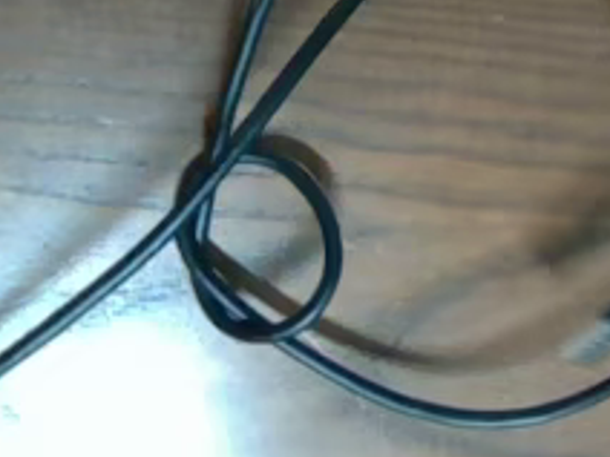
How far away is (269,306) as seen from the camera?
9.75 inches

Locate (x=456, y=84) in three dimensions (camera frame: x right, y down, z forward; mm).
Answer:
(40, -38, 242)

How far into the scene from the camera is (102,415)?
247 millimetres

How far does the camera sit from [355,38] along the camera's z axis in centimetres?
23.4

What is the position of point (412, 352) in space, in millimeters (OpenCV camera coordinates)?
(30, 33, 259)

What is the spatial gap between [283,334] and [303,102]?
59mm

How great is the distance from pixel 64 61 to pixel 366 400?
0.119 m

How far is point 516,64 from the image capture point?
243 mm

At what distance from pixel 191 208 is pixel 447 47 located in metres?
0.077

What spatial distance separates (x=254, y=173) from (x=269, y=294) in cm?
3.2

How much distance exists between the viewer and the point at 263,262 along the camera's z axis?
0.245 m

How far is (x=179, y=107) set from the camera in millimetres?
231

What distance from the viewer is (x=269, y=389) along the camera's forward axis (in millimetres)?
254

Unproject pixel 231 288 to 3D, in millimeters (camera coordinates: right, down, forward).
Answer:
(-18, 15, 241)

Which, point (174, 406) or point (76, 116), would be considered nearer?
point (76, 116)

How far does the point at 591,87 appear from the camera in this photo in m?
0.249

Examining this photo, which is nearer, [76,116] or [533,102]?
[76,116]

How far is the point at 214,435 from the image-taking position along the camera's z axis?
254 millimetres

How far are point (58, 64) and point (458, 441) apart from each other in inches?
5.83

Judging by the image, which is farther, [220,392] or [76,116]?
[220,392]

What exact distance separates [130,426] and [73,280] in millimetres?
41
